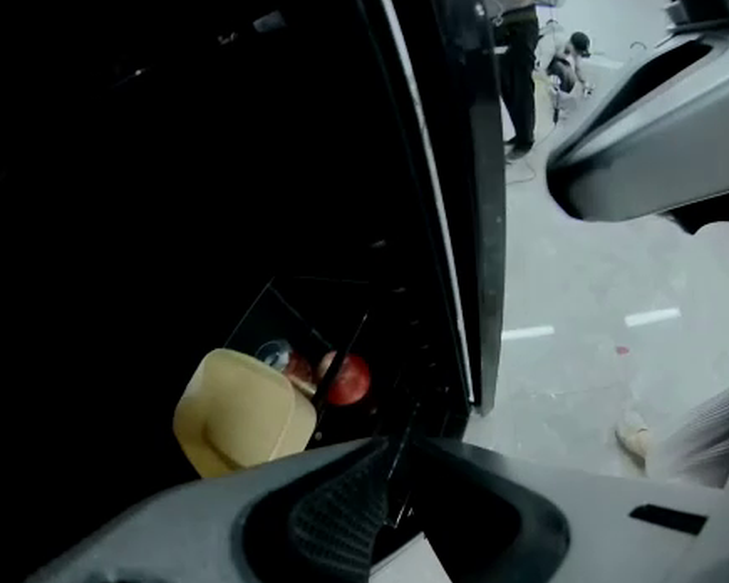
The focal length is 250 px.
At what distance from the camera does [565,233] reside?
969 mm

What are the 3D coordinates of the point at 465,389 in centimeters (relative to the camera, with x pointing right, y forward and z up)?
(21.2, 48.5, -20.9)

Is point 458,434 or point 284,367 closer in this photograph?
point 284,367

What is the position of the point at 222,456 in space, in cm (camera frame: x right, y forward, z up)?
(-14.9, 21.2, -16.2)

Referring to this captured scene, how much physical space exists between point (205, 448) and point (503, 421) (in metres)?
0.74

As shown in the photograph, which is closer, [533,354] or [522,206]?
[533,354]

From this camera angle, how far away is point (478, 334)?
12.05 inches

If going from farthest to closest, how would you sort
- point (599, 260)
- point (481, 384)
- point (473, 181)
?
point (599, 260) → point (481, 384) → point (473, 181)

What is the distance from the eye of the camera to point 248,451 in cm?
20.4

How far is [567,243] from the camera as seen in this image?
932mm

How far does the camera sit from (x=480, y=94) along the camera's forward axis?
130mm

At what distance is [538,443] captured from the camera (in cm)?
53.5

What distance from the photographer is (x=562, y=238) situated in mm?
959

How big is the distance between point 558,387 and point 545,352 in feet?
0.42

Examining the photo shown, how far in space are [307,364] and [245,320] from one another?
116 mm

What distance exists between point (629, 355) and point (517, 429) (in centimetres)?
47.7

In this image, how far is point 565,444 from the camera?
0.50 meters

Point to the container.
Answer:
(243, 411)
